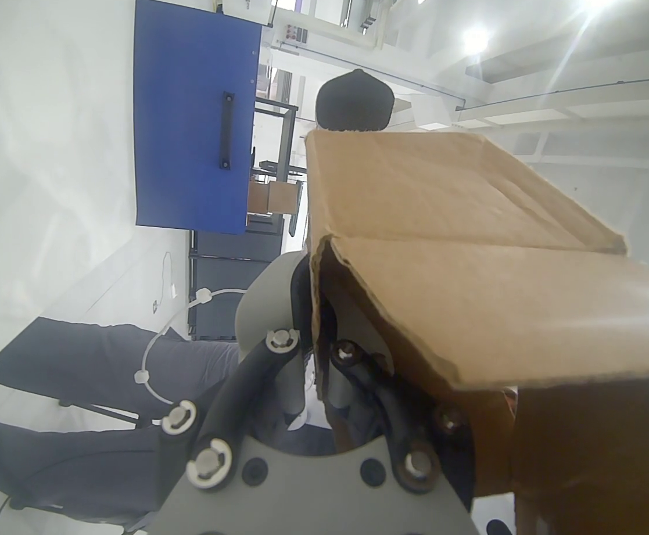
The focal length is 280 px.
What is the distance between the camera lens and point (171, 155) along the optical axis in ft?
1.664

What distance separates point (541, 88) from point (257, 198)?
574.6 centimetres

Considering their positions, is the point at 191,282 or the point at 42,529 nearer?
the point at 42,529

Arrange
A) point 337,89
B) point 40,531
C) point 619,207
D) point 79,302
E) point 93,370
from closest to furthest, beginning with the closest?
point 337,89 → point 93,370 → point 40,531 → point 79,302 → point 619,207

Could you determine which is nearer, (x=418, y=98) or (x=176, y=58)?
(x=176, y=58)

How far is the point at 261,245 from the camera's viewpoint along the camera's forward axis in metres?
4.371

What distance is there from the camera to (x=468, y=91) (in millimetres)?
5259

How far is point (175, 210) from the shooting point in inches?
21.39

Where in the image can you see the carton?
(449, 300)

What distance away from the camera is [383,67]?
16.180 feet

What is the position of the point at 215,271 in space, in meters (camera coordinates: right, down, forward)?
(-1.749, 0.065, 4.410)

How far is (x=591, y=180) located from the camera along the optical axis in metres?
4.193

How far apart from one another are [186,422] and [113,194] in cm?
42.0

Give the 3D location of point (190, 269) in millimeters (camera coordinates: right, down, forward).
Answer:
(-2119, 26, 4343)

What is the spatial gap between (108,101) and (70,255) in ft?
0.672

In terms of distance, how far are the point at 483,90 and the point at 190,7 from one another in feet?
21.276

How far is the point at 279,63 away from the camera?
5.040 m

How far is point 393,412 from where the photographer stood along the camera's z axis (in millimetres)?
72
